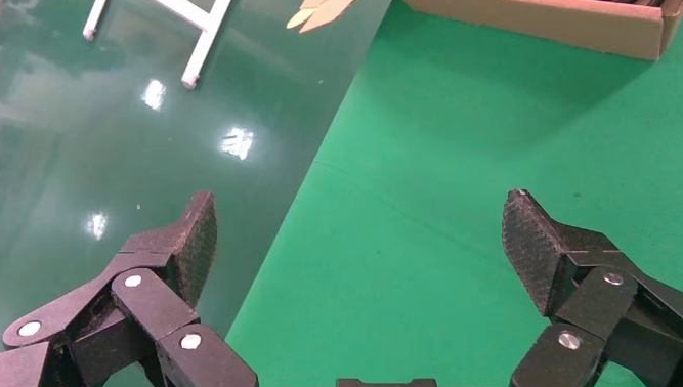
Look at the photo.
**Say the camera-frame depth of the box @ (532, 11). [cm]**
Somewhere near 27.4 cm.

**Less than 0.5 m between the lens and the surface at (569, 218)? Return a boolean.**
True

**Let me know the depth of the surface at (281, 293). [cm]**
The camera is 40.3 cm from the surface at (281, 293).

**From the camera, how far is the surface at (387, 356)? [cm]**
33.7 cm or so.

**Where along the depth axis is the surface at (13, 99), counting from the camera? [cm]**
214.9 cm or so.

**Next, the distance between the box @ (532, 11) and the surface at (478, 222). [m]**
0.141 m

